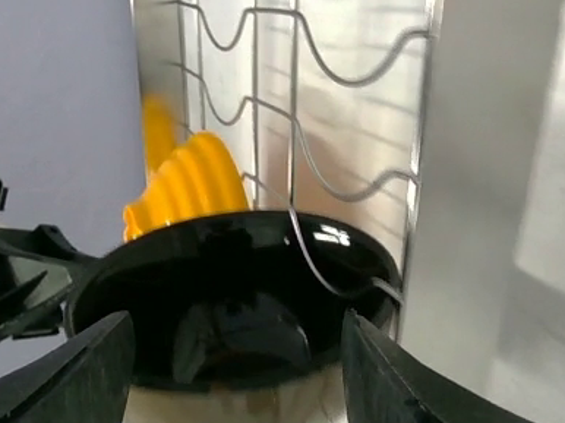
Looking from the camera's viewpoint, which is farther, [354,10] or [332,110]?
[332,110]

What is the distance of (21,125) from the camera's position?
0.681 m

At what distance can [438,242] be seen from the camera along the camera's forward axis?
0.225 metres

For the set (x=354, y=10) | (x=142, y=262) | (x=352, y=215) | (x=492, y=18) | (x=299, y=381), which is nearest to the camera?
(x=299, y=381)

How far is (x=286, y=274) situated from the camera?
232 mm

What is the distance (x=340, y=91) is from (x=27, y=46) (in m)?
0.514

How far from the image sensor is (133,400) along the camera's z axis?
154 millimetres

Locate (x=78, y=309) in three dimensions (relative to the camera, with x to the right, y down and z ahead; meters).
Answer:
(-0.070, 0.034, 0.193)

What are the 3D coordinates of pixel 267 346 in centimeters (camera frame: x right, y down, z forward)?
(-0.6, 5.2, 22.0)

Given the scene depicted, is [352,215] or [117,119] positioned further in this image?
[117,119]

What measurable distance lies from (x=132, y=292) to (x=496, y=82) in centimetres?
15.0

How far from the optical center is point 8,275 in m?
0.425

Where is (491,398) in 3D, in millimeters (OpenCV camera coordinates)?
(76, 68, 207)

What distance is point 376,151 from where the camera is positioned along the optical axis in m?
0.258

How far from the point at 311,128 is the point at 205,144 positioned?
58mm

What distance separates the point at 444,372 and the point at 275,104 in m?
0.191

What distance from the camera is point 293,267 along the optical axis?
0.758ft

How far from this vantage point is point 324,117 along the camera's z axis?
0.978 ft

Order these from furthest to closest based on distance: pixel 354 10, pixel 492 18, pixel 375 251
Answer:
pixel 354 10 → pixel 375 251 → pixel 492 18

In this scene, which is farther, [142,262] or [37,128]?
[37,128]

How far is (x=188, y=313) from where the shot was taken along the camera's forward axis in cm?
23.2

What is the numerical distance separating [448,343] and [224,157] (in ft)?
0.451
